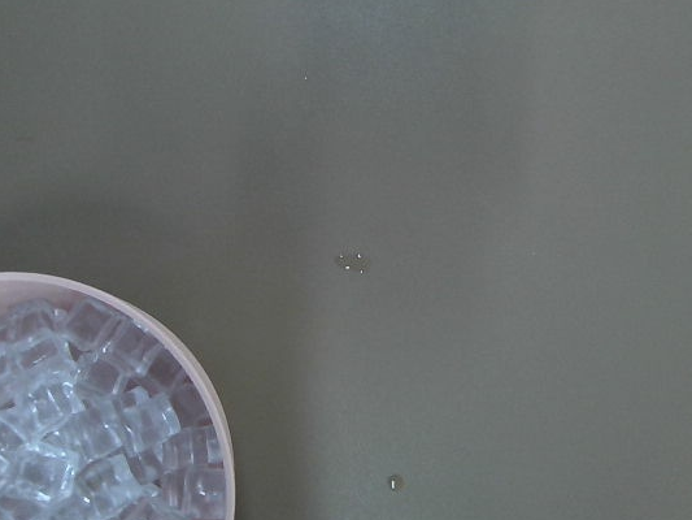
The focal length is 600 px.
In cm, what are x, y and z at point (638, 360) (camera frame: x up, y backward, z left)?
(-6.1, -36.4, -17.8)

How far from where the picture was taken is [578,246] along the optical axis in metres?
0.37

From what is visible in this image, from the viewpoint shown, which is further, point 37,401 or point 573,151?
point 573,151

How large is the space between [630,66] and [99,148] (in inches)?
13.01

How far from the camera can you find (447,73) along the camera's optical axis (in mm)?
368

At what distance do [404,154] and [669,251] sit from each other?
0.565 feet

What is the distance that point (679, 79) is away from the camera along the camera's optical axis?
0.37m

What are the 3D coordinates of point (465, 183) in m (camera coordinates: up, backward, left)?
(0.047, -0.367, -0.073)

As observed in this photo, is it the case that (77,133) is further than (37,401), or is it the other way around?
(77,133)

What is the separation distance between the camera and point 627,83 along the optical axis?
36.7 cm

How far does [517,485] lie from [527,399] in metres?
0.05

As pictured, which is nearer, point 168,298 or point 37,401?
point 37,401

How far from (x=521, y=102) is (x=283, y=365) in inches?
8.56

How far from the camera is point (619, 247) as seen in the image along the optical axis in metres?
0.36

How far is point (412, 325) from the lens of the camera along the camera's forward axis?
366 mm

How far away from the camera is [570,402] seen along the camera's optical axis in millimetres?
364

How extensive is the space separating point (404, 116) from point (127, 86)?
171mm

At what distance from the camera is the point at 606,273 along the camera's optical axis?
365 millimetres

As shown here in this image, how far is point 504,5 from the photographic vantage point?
36.9 cm

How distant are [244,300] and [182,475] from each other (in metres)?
0.10

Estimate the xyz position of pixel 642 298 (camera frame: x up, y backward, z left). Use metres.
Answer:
(-0.023, -0.365, -0.180)
